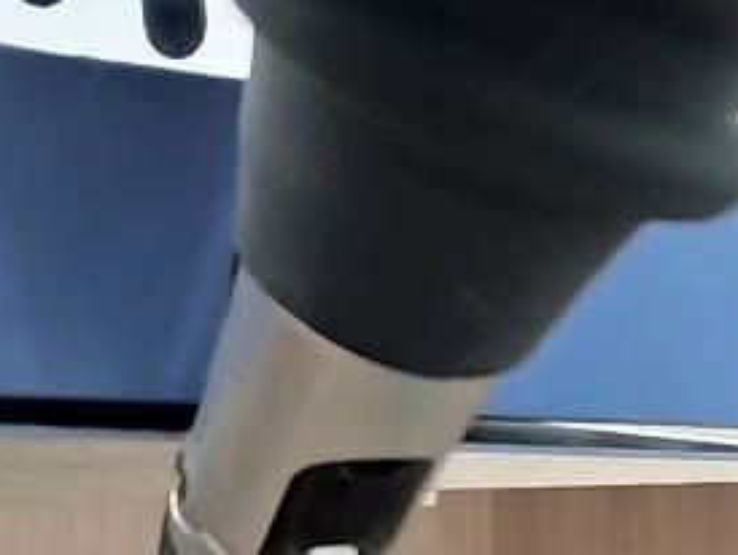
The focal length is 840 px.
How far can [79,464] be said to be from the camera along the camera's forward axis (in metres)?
0.131

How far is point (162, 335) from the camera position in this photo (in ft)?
0.354

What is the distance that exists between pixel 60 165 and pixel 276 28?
0.143 feet

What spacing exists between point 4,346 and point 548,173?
0.071 meters

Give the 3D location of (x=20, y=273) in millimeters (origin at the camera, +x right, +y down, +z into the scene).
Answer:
(-43, -1, 99)

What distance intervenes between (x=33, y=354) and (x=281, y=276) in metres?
0.043

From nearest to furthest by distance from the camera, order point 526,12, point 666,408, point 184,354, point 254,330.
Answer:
point 526,12 < point 254,330 < point 184,354 < point 666,408

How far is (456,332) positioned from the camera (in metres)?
0.078

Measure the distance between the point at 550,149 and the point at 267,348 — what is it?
0.108 feet

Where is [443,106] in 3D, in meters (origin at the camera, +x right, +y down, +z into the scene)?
(0.005, -0.013, 0.062)

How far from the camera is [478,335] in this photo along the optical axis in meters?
0.079

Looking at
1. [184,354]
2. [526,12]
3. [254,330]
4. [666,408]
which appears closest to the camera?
[526,12]

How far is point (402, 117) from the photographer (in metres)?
0.064

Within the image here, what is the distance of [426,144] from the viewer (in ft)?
0.214

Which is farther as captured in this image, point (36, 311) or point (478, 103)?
point (36, 311)

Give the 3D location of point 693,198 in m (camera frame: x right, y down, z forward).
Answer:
(0.024, -0.006, 0.070)

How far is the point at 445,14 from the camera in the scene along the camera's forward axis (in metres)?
0.060

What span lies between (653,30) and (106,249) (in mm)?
67

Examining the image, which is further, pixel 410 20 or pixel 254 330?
pixel 254 330

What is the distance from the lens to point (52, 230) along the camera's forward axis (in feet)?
0.322

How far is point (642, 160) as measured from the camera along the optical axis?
0.066 metres

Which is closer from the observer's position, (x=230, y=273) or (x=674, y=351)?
(x=230, y=273)
